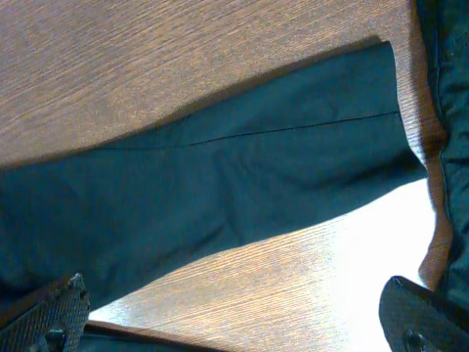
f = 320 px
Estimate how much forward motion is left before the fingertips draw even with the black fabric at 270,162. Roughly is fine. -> 19 centimetres
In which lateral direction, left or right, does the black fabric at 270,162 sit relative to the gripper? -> Right
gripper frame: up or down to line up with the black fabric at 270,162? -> Down
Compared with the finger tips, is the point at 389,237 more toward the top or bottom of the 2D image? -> Top
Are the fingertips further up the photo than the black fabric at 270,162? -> No
